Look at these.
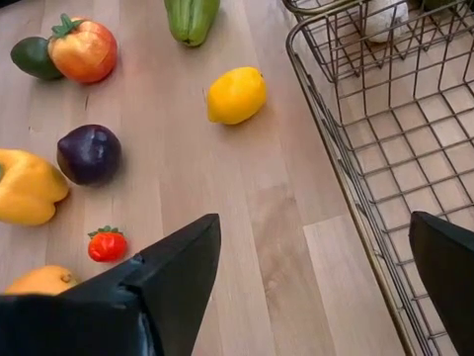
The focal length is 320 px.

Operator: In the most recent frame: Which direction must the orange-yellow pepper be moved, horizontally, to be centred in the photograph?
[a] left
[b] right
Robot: b
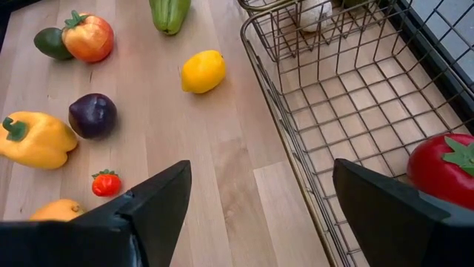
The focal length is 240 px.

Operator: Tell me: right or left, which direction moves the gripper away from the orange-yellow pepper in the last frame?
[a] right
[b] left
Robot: a
